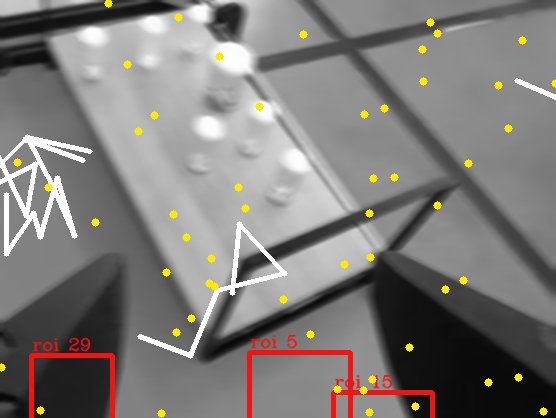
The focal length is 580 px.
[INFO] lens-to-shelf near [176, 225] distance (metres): 0.545
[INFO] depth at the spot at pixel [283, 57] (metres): 2.120
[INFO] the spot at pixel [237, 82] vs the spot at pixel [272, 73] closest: spot at pixel [237, 82]
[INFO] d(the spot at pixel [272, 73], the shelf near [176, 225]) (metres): 1.586
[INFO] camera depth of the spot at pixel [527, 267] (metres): 1.831
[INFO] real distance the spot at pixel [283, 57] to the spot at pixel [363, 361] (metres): 1.701
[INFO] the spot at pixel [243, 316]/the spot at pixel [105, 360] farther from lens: spot at pixel [243, 316]
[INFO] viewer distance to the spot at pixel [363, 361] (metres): 0.569
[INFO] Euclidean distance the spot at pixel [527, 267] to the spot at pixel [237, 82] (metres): 1.483
